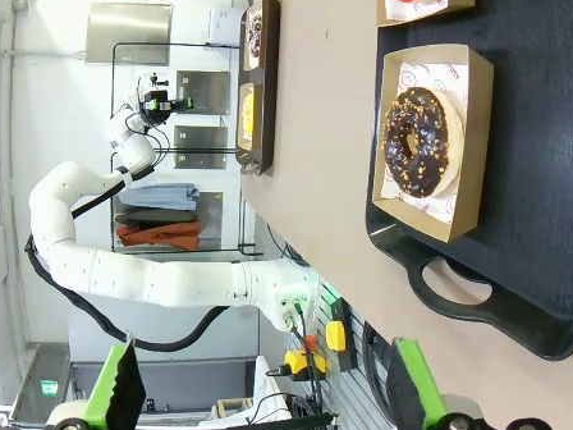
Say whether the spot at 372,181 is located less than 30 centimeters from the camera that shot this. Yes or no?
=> No
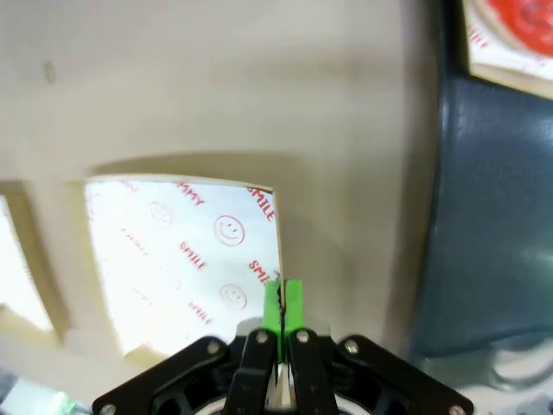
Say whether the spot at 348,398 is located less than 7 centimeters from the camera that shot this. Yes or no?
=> No
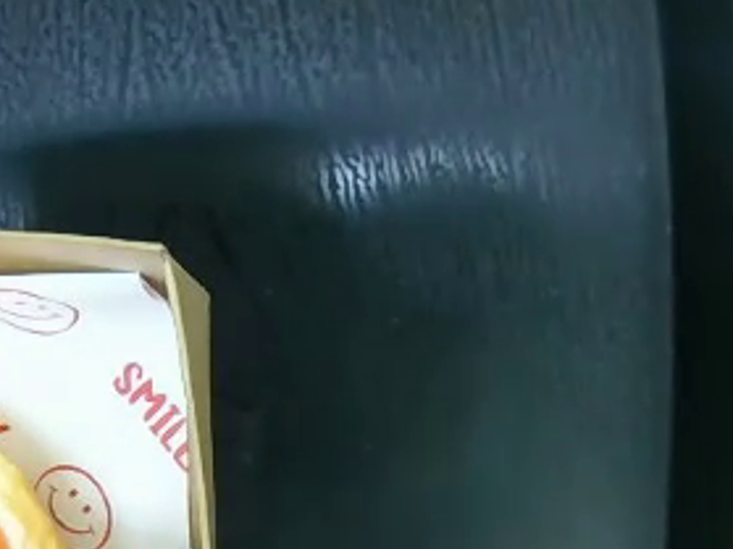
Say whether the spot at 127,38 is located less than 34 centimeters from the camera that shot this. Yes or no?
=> Yes
